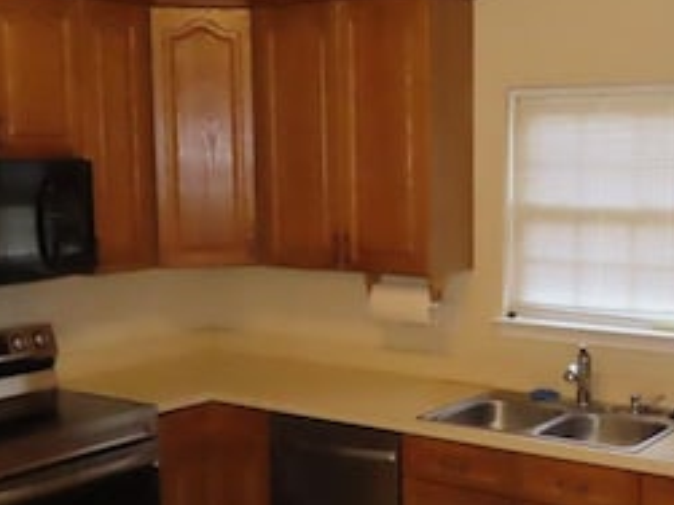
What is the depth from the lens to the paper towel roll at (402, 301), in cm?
412.9
